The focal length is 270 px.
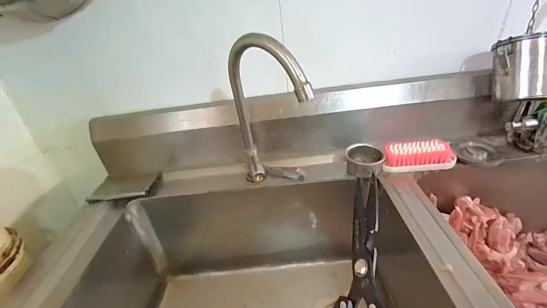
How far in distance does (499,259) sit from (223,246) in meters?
0.539

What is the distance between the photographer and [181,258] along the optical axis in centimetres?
65.0

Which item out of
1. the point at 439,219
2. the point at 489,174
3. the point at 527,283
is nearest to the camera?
the point at 439,219

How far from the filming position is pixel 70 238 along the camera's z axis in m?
0.478

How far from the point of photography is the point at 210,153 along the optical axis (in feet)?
2.254

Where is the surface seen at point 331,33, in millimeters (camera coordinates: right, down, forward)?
(115, -241, 550)

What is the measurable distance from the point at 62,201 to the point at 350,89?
0.727m

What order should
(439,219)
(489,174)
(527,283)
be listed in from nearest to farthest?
(439,219) → (527,283) → (489,174)

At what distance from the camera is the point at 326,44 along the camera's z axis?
55.9 cm

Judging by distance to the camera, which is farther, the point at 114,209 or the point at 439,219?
the point at 114,209

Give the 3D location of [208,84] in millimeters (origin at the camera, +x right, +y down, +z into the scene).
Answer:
(-141, -150, 595)

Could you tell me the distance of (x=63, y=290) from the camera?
0.396m

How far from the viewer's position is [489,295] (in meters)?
0.315

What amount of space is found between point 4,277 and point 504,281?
2.684ft

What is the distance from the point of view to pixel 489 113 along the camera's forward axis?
58.5 centimetres

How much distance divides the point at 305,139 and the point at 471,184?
1.205 ft

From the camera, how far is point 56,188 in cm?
68.3

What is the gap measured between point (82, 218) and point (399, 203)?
57.9 centimetres

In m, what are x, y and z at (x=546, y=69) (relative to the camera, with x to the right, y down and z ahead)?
(0.468, -0.144, 0.470)

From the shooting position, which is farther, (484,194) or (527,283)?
(484,194)

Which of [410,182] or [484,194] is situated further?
[484,194]

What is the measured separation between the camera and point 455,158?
533mm

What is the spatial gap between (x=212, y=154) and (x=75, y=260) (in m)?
0.341
